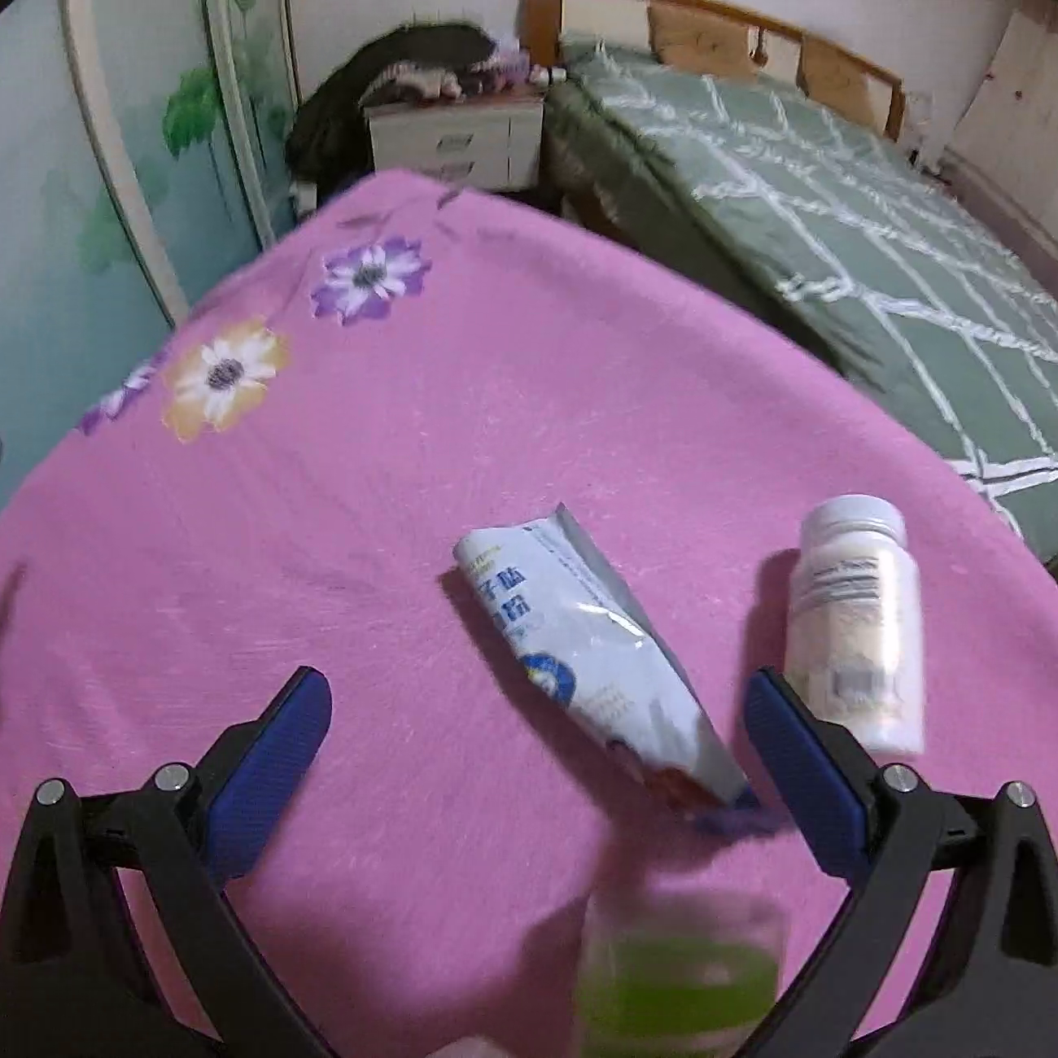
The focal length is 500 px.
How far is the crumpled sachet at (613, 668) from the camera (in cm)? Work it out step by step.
Real size ≈ 3.0 cm
Opposite edges: (559, 705), (659, 637)
Size in the image = √((659 − 559)² + (705 − 637)²) = 121 px
Depth = focal length × real size / size in the image = 500 × 3.0 / 121 = 12.4 cm
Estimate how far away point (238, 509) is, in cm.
16.3
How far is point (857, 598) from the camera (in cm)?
11.9
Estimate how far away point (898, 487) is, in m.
0.17
